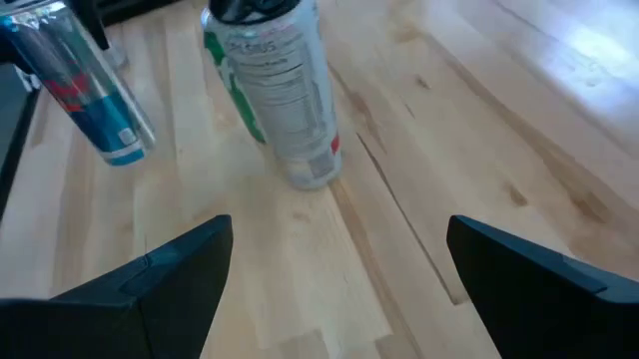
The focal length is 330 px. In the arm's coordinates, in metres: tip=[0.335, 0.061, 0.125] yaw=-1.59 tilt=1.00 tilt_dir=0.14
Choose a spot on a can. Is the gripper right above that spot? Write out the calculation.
Can: pixel (47, 35)
Going straight down, the gripper lands at: (381, 320)
Error right in the image ≈ -0.197 m
Error up in the image ≈ 0.159 m
Image right, in the arm's axes = (cos(yaw), sin(yaw)) = (cos(-1.59), sin(-1.59)) = (-0.019, -1.000)
Image up, in the arm's axes = (-sin(yaw), cos(yaw)) = (1.000, -0.019)
Move = error right × image right + error up × image up = -0.197 × (-0.019, -1.000) + 0.159 × (1.000, -0.019) = (0.163, 0.194) m
New position = tip + move = (0.335, 0.061) + (0.163, 0.194) = (0.498, 0.255) m
Length of the move = √(0.163² + 0.194²) = 0.253 m
Lined up (within 0.02 m)? 0.253 ≥ 0.02, so no
